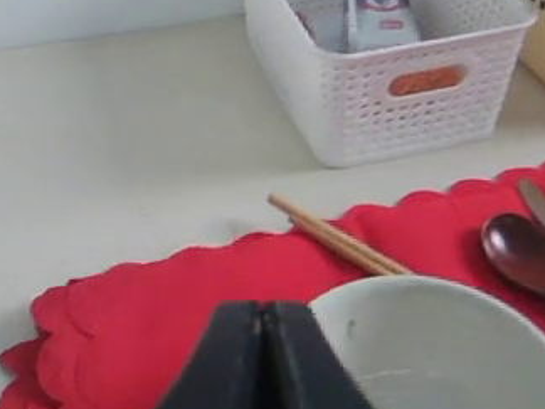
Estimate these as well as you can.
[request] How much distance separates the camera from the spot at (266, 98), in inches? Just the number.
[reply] 24
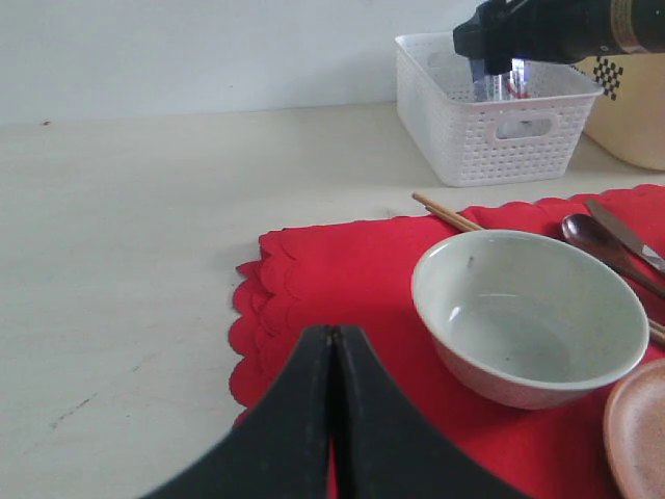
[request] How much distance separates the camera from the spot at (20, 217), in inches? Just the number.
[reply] 19
